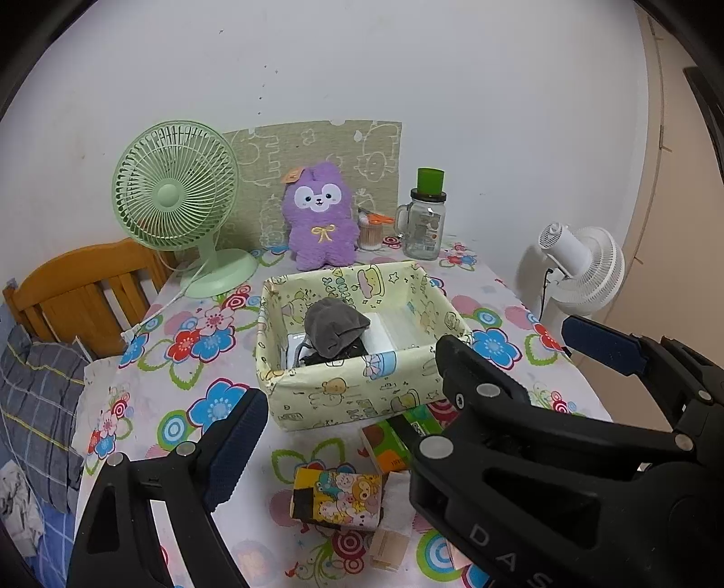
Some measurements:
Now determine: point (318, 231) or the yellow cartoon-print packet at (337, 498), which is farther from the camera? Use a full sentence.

Seen from the camera, of point (318, 231) and the yellow cartoon-print packet at (337, 498) the further one is point (318, 231).

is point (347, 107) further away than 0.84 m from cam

no

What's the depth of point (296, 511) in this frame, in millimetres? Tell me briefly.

Looking through the camera, point (296, 511) is about 184 mm away.

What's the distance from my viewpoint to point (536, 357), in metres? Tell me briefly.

In camera coordinates, point (536, 357) has a depth of 0.349 m.

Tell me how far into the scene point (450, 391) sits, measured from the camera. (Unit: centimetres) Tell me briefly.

The z-distance from the camera to point (450, 391) is 8.9 cm.

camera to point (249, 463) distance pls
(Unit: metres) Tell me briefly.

The camera is separated from point (249, 463) by 0.235 m.

